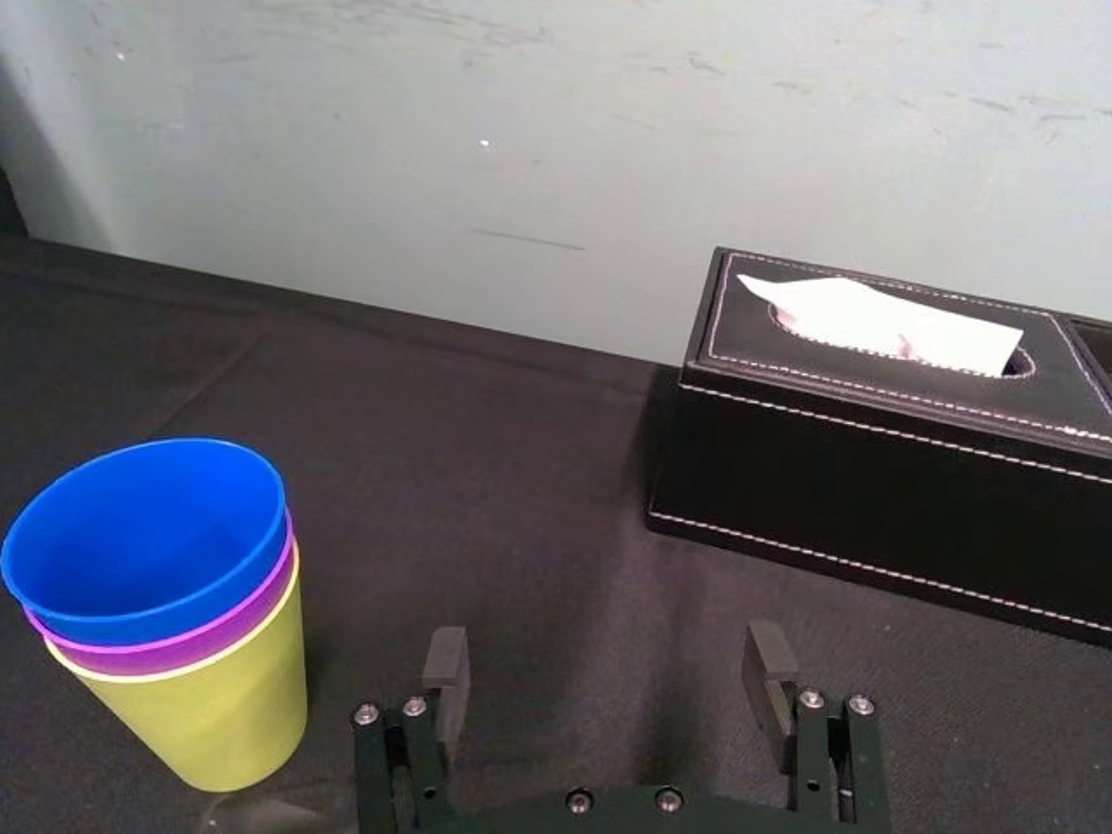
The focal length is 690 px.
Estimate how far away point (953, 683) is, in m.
0.275
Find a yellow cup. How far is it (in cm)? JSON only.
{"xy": [221, 716], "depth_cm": 18.6}
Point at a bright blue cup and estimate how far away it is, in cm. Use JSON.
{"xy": [157, 537], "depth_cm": 20.6}
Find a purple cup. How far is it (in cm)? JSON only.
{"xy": [145, 659], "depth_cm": 16.0}
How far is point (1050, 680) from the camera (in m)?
0.281
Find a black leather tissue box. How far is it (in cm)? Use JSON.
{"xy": [956, 487], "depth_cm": 26.9}
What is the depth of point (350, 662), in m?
0.262
